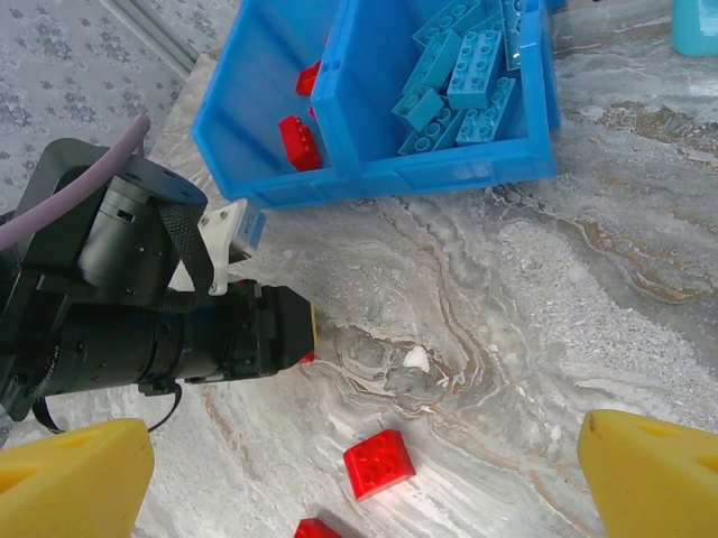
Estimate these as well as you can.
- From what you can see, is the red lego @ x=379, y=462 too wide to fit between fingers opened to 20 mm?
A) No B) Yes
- B)
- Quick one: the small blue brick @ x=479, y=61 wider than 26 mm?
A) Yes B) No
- A)
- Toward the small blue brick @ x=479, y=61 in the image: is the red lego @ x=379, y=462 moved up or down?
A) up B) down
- A)
